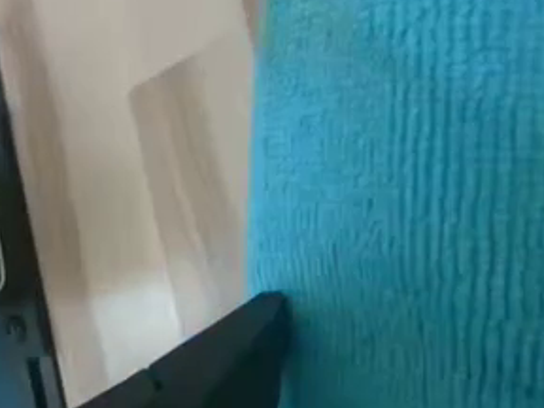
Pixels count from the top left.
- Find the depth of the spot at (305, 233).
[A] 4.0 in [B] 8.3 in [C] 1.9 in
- A
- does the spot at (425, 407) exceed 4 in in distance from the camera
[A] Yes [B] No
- B
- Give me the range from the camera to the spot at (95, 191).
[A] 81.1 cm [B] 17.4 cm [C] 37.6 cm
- B
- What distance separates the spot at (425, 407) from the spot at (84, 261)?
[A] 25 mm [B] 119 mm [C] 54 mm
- B
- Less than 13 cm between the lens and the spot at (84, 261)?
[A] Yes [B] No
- B
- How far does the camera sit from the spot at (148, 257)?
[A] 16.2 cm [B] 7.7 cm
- A
